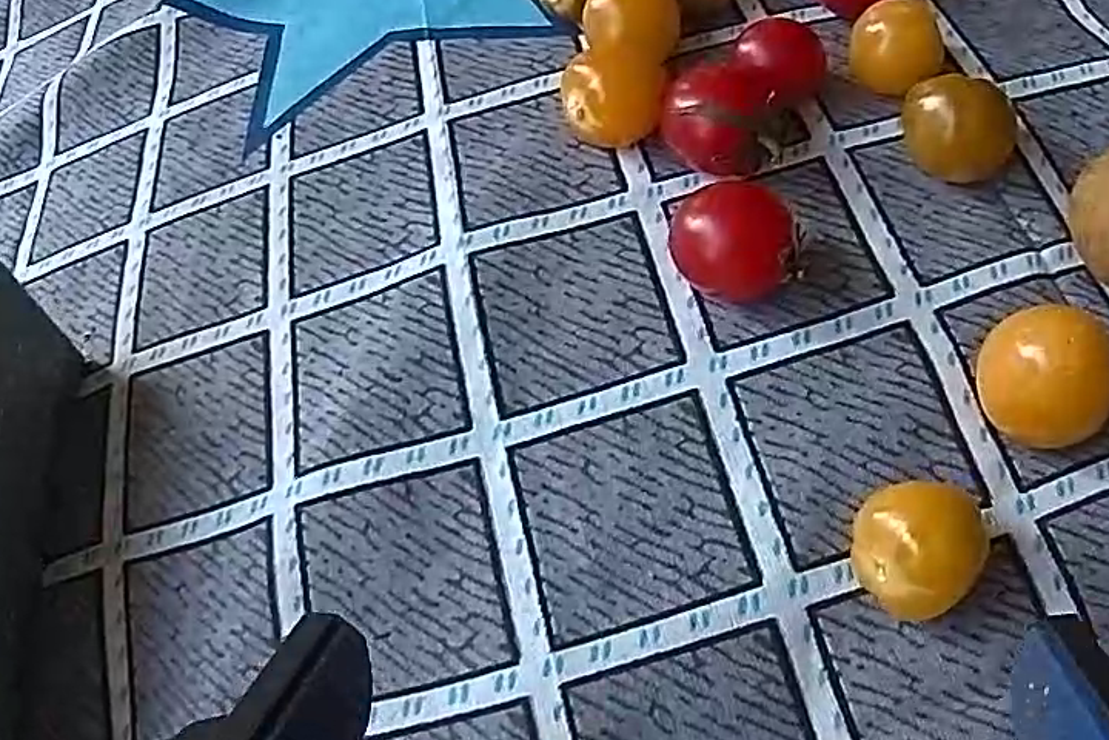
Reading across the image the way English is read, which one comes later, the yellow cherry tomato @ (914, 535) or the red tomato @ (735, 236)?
the yellow cherry tomato
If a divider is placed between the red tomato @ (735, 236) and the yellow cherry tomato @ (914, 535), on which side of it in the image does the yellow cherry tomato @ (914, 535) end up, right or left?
right
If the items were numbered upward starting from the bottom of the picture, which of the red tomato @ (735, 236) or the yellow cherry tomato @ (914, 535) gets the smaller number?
the yellow cherry tomato
